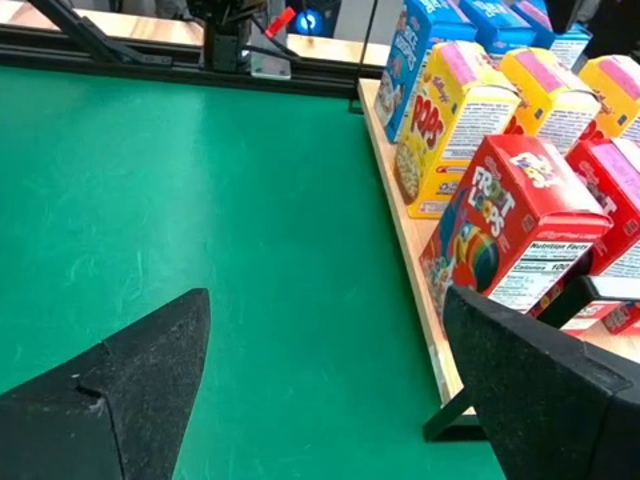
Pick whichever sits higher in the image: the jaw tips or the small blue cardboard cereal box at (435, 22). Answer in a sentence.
The small blue cardboard cereal box at (435, 22) is higher in the image.

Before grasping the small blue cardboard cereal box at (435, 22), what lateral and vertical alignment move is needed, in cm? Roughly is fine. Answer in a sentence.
The end effector points straight at the small blue cardboard cereal box at (435, 22) after shifting 10 cm right and 10 cm up.

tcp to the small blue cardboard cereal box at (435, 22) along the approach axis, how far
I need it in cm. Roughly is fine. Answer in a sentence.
In the gripper's forward direction, the gap from the tips to the small blue cardboard cereal box at (435, 22) measures 30 cm.

